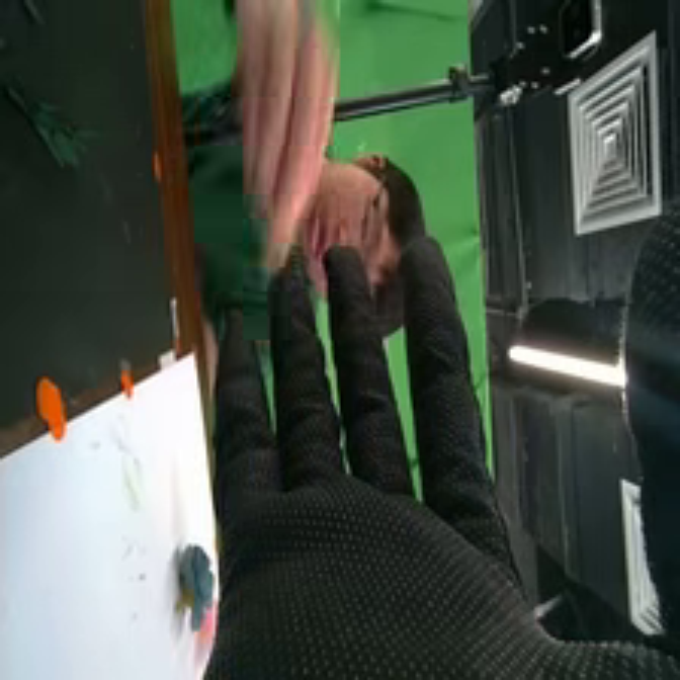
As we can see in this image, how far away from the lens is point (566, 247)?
2167 millimetres

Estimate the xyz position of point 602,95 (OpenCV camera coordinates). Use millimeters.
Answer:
(1347, -708, 1765)

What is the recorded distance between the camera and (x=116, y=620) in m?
0.228

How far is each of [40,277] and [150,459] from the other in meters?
0.134

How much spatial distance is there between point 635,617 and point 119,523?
2389mm

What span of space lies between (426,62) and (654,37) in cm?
111.6

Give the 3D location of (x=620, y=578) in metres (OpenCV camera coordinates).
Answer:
(1.517, 0.741, 1.858)

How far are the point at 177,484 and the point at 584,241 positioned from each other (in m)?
2.366

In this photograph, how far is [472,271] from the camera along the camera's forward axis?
62.50 inches

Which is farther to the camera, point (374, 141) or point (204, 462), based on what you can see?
point (374, 141)

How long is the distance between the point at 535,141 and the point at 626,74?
2.301 feet

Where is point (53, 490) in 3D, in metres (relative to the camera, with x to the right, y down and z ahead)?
(-0.157, 0.047, 0.184)

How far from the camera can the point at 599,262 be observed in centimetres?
193.8

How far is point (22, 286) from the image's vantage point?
0.178 m

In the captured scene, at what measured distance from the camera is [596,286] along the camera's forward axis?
1.965 m

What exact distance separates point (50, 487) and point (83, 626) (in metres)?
0.052

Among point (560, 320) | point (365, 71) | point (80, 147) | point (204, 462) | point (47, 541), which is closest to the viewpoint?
point (47, 541)

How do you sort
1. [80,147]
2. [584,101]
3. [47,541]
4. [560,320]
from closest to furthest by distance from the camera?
[47,541] < [80,147] < [584,101] < [560,320]

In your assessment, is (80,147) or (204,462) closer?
(80,147)

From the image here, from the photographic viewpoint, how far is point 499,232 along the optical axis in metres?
2.777

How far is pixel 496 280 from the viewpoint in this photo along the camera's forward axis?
2.839 meters

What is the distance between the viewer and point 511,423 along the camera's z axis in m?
2.702

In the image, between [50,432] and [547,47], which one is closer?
[50,432]
